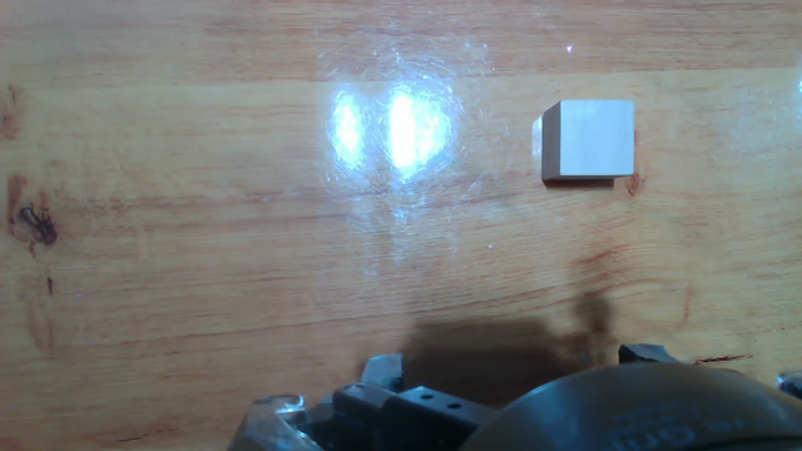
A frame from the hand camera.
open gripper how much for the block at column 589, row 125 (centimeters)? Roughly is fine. Somewhere near 6 centimeters.
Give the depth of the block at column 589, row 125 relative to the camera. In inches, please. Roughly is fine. Looks like 15 inches.
